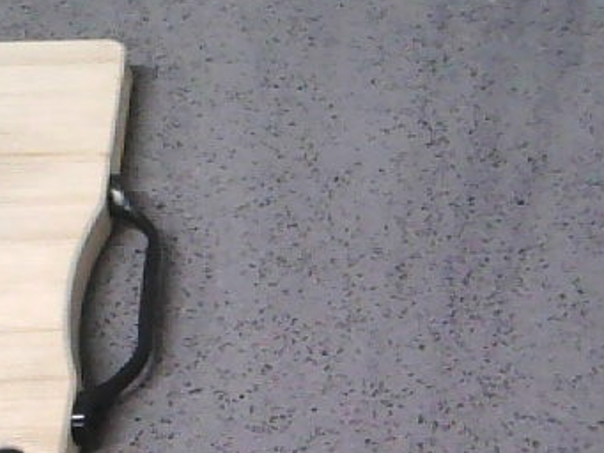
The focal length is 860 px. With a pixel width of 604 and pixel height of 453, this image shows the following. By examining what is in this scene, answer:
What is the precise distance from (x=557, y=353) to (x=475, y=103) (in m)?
0.14

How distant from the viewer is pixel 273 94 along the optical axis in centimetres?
40.4

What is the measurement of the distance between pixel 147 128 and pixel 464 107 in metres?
0.14

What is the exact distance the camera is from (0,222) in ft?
1.09

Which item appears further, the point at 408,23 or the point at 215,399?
the point at 408,23

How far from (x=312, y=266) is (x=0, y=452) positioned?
0.23 metres

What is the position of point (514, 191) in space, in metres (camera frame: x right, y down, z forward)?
(0.089, -0.015, 0.359)

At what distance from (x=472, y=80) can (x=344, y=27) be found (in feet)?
0.24

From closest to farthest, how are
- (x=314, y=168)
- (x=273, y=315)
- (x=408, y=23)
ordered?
(x=273, y=315) < (x=314, y=168) < (x=408, y=23)

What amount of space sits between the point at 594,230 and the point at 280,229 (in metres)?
0.13

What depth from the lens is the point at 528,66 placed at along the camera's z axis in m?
0.41

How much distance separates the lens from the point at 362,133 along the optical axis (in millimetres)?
385

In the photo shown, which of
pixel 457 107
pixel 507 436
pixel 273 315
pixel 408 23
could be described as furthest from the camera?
pixel 408 23

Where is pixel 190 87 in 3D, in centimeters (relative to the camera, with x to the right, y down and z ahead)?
(-5.1, -6.4, 40.8)

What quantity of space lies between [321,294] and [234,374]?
4.6cm

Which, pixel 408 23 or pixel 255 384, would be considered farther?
pixel 408 23

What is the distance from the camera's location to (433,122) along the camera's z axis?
38.9 centimetres

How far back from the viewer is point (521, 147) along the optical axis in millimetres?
376

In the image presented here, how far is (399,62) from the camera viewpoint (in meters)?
0.42

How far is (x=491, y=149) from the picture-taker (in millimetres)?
377

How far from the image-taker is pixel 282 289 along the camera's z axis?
0.33m

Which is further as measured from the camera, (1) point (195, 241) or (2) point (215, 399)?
(1) point (195, 241)

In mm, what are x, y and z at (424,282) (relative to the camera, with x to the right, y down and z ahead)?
(47, 21, 329)
